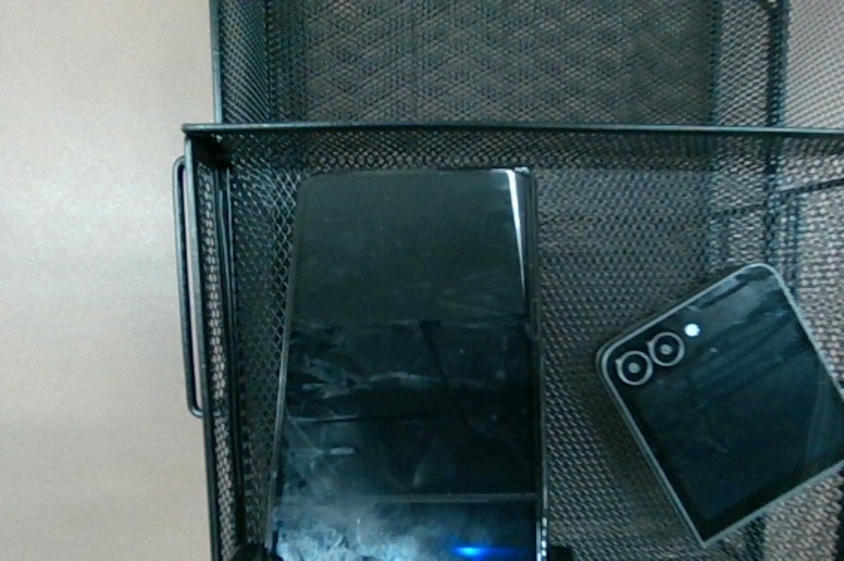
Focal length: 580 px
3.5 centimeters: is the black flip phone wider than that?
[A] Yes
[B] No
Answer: [A]
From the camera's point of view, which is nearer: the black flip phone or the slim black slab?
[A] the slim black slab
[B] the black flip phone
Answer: [A]
